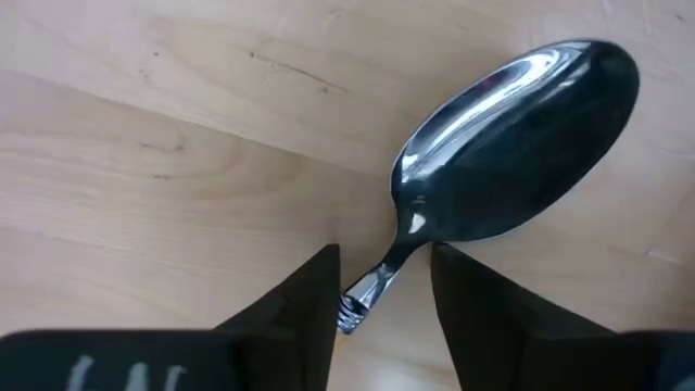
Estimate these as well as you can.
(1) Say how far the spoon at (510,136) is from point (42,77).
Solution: 118 mm
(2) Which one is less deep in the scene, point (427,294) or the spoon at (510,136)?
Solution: The spoon at (510,136)
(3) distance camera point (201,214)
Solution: 101 mm
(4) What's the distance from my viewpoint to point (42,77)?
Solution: 88 mm
